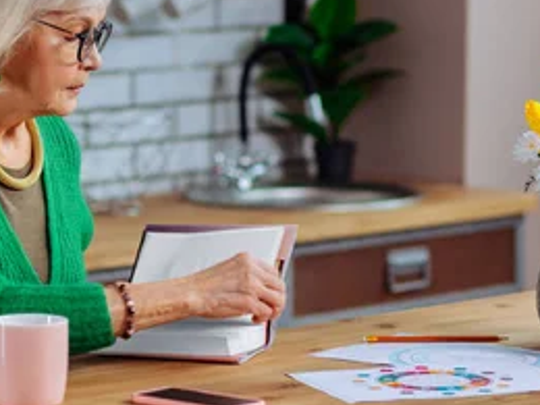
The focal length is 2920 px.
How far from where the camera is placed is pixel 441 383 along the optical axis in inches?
148

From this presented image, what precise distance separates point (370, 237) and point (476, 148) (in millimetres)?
847

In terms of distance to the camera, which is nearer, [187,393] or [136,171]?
[187,393]

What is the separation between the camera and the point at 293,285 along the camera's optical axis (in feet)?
20.1

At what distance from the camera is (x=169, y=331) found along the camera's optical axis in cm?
402

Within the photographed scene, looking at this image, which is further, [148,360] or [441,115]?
[441,115]

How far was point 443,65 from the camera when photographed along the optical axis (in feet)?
23.3

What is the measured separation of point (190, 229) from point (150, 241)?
0.06 m

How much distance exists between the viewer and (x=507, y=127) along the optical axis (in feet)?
23.5

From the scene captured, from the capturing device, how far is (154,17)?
6.84 meters

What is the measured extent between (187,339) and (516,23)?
129 inches

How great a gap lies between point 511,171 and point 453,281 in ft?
2.23

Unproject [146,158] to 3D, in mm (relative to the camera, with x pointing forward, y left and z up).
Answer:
(6790, 287, 101)

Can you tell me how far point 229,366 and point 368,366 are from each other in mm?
188

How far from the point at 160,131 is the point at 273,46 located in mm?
435

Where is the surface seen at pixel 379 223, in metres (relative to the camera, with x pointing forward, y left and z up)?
(6.27, -0.23, -0.04)

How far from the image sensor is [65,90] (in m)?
4.29

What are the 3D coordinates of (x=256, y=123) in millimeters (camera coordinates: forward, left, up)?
(7225, 33, 195)

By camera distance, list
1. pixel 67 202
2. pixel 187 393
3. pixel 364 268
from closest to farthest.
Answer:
pixel 187 393, pixel 67 202, pixel 364 268

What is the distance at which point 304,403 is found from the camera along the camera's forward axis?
360cm

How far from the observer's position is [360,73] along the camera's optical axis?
7342 millimetres

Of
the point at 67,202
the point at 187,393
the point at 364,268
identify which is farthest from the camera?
the point at 364,268

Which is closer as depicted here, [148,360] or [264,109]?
[148,360]
